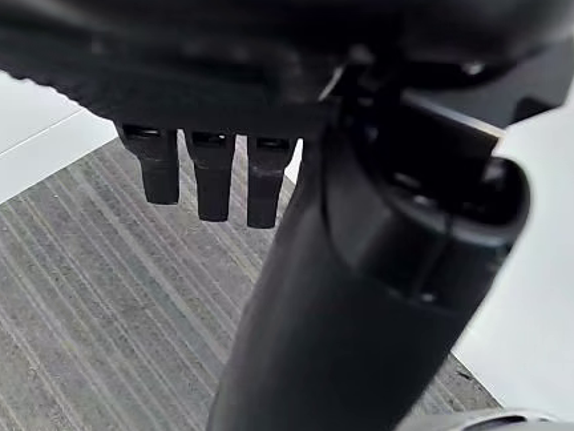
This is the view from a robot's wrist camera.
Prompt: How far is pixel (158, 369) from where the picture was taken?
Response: 22.4 in

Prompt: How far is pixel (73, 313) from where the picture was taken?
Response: 22.9 in

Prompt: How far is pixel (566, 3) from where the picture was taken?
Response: 2.0 in

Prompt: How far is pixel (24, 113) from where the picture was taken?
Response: 21.7 in

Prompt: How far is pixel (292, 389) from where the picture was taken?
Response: 2.5 in

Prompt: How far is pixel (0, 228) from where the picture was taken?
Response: 24.1 in

